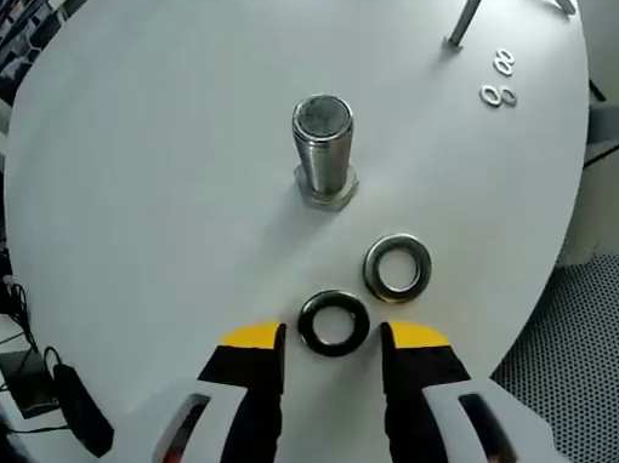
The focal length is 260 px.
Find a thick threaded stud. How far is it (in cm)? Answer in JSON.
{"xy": [324, 152], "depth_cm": 7.8}
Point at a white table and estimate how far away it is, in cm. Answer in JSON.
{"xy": [142, 109], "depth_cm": 15.1}
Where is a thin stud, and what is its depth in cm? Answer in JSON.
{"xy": [461, 18], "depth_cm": 12.6}
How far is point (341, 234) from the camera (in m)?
0.130
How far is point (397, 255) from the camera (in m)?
0.128
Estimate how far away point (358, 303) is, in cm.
12.1
